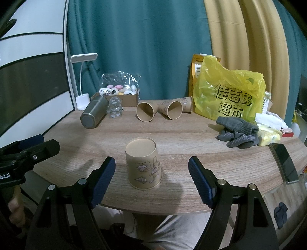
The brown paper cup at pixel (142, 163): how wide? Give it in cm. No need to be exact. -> About 5 cm.
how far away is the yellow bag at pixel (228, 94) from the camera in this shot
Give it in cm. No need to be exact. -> About 37 cm.
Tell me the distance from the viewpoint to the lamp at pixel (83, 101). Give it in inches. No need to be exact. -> About 24 in.
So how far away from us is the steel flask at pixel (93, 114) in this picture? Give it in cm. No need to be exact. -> About 39 cm.
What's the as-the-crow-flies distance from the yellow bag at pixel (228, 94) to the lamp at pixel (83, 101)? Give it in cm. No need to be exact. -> About 74 cm.
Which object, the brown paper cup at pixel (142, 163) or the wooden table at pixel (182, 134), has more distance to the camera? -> The wooden table.
